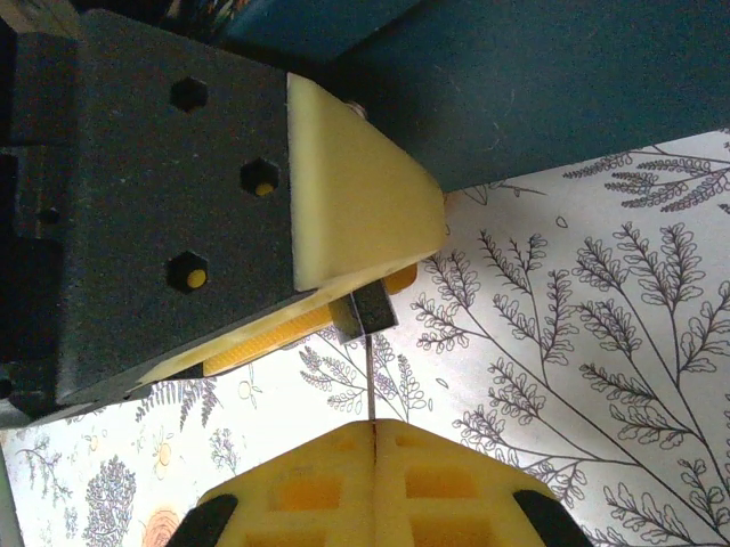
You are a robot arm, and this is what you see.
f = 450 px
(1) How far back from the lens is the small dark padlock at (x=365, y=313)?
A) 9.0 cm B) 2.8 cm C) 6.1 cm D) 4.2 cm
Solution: A
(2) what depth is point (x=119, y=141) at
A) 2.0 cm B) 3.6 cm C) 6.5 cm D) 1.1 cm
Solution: C
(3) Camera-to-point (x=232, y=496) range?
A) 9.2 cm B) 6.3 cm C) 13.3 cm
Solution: B
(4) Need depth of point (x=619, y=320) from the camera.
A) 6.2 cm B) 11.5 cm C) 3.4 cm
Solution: B
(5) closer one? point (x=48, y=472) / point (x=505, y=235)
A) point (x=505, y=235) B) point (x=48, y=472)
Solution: A
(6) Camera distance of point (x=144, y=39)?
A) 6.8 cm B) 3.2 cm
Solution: A
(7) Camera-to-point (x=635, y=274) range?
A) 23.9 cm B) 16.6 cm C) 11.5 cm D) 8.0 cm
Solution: C
